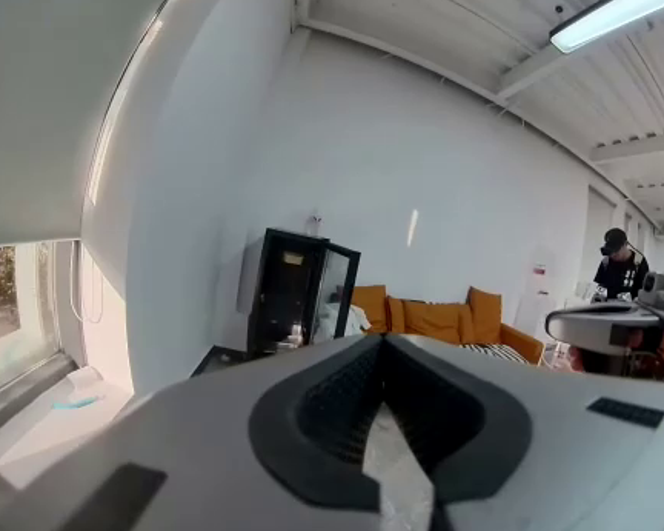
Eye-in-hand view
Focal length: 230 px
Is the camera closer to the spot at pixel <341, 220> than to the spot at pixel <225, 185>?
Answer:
No
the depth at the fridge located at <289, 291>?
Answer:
1.56 m
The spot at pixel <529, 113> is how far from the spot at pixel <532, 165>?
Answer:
0.61 m
